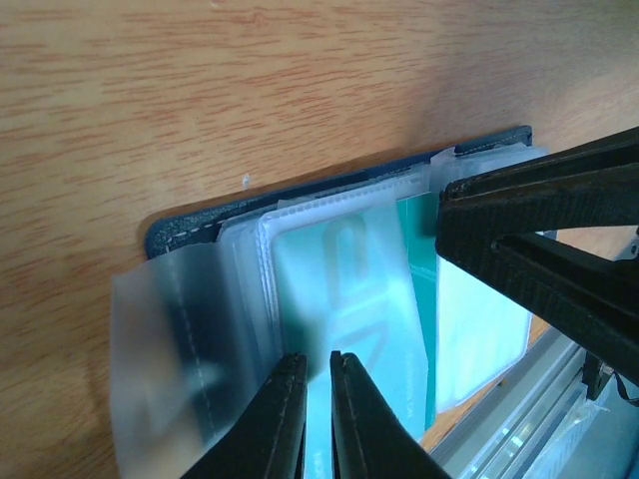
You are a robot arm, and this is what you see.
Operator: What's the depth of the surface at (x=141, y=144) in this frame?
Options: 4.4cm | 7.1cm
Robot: 7.1cm
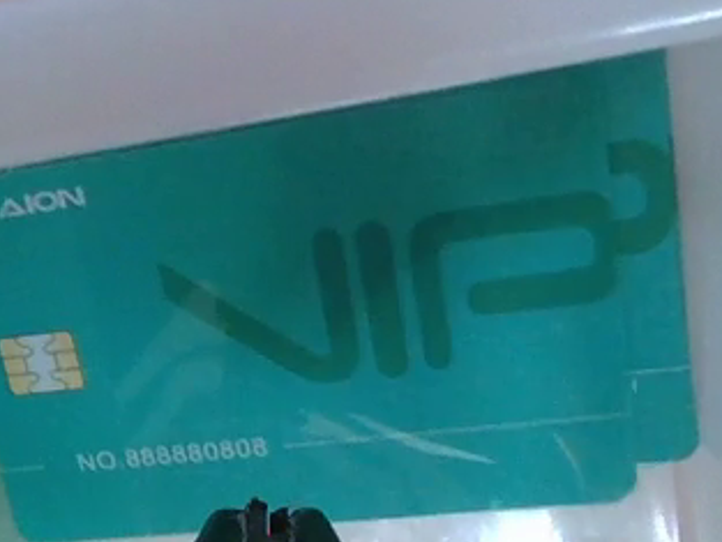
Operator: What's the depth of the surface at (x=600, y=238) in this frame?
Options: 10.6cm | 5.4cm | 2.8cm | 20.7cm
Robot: 10.6cm
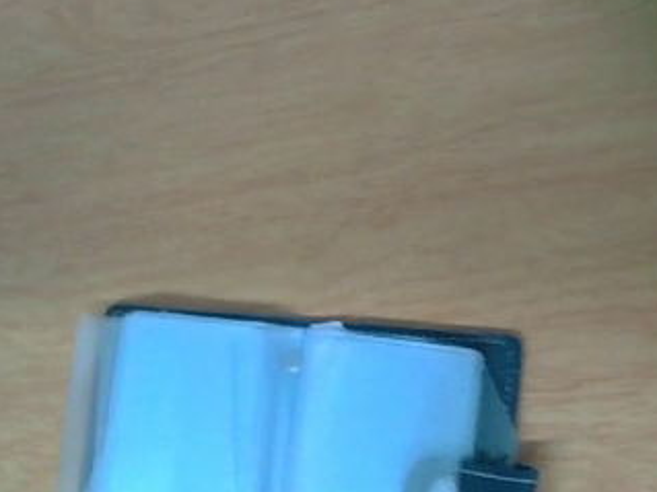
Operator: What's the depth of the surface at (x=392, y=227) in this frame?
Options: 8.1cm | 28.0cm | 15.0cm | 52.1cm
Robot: 28.0cm
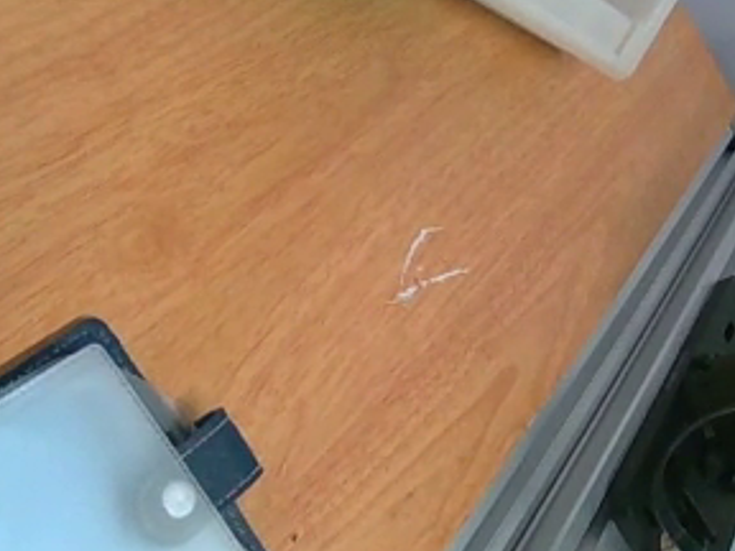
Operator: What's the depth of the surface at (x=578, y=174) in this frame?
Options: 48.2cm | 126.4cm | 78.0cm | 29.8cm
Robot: 48.2cm
